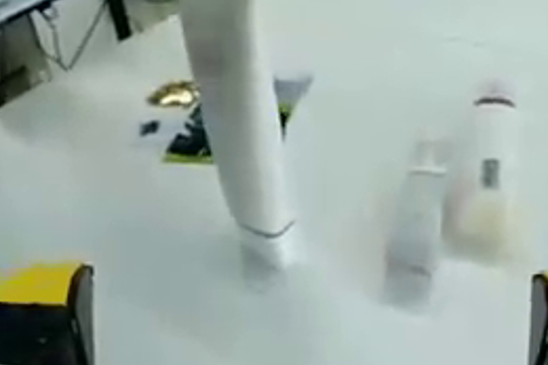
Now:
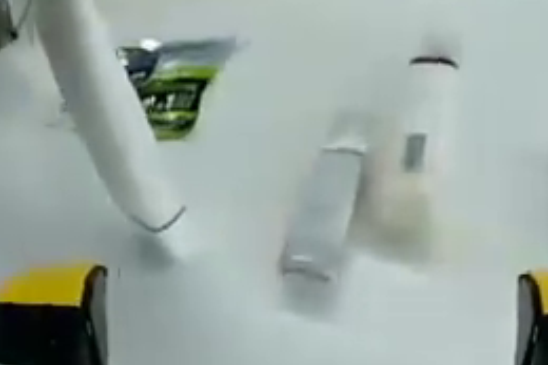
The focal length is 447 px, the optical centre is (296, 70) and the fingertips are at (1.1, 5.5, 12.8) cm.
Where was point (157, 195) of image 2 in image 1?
[275, 205]
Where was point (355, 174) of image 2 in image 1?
[441, 191]
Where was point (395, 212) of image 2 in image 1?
[479, 221]
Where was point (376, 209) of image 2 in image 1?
[461, 220]
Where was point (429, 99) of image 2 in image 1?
[497, 132]
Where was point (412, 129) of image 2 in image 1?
[486, 155]
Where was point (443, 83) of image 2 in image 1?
[506, 119]
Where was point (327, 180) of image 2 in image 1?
[419, 196]
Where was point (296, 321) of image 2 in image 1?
[396, 314]
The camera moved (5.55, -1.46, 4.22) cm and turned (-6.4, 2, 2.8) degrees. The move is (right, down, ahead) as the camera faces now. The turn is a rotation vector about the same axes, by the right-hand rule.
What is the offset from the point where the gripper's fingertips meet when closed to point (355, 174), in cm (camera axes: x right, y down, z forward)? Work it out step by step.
In image 1: (441, 191)
Lens distortion: too large to triangulate
Estimated depth ≈ 24.0 cm
Right of the camera = (x − centre x) × depth ÷ focal length = (355 − 296) × 24.0 ÷ 447 = 3.2 cm
Down from the camera = (y − centre y) × depth ÷ focal length = (174 − 70) × 24.0 ÷ 447 = 5.6 cm
Offset = (right, down, depth) − fingertips = (3.2, 5.6, 24.0) − (1.1, 5.5, 12.8) = (2.1, 0.1, 11.2) cm
Between the fingers? no
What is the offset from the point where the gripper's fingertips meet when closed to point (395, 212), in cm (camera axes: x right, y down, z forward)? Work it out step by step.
In image 1: (479, 221)
Lens distortion: too large to triangulate
Estimated depth ≈ 21.9 cm
Right of the camera ≈ 5.1 cm
Down from the camera ≈ 7.3 cm
Offset = (right, down, depth) − fingertips = (5.1, 7.3, 21.9) − (1.1, 5.5, 12.8) = (4.0, 1.8, 9.1) cm
Between the fingers? no
